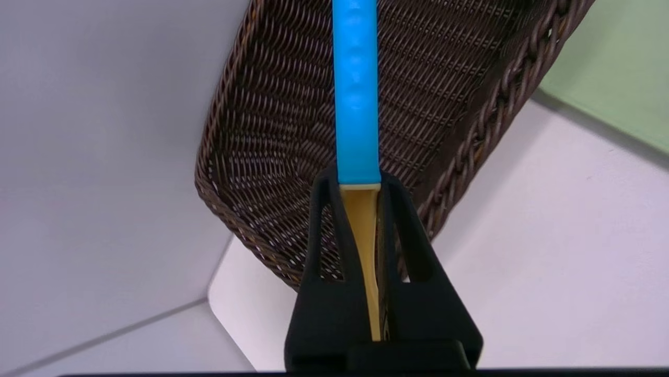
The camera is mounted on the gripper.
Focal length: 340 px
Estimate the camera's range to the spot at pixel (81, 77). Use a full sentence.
The camera is separated from the spot at pixel (81, 77) by 21.1 centimetres.

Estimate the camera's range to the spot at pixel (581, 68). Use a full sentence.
The camera is separated from the spot at pixel (581, 68) by 23.2 centimetres.

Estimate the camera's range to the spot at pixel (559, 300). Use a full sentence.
The camera is separated from the spot at pixel (559, 300) by 24.7 centimetres.

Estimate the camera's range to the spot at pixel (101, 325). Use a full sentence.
The camera is separated from the spot at pixel (101, 325) by 35.2 centimetres.

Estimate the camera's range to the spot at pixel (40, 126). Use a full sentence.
The camera is separated from the spot at pixel (40, 126) by 21.2 centimetres.

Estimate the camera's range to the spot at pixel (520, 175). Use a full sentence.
The camera is separated from the spot at pixel (520, 175) by 25.8 centimetres.

